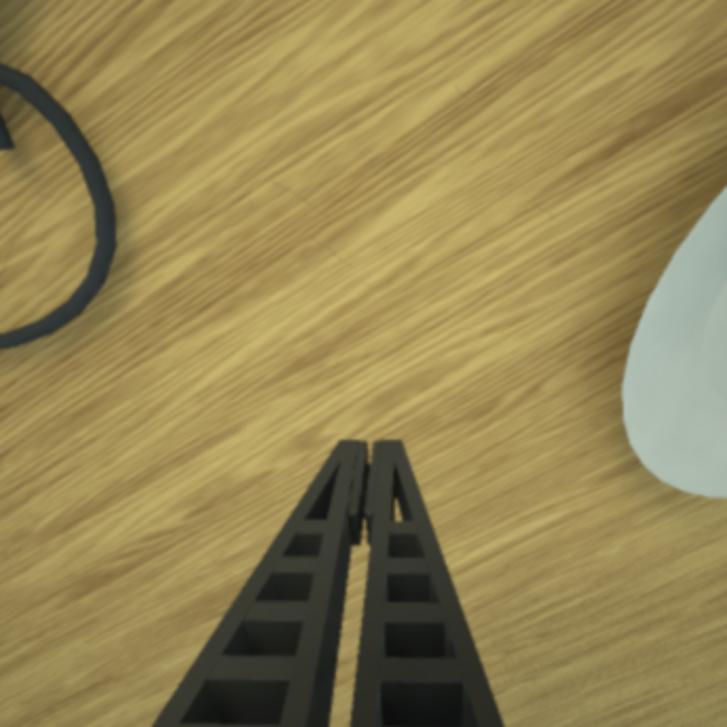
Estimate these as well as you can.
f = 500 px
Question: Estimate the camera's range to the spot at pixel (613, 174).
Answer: Approximately 0.166m.

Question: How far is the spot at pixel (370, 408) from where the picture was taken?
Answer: Somewhere near 0.214m.

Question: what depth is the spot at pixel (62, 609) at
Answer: Close to 0.269m.

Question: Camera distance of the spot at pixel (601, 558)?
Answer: It's about 0.301m away.

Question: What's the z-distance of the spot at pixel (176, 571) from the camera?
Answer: It's about 0.262m away.

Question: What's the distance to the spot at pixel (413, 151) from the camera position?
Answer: About 0.157m.

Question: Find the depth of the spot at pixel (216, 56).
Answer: Close to 0.140m.

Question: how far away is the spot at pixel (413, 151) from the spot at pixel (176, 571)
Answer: About 0.231m, straight-line.

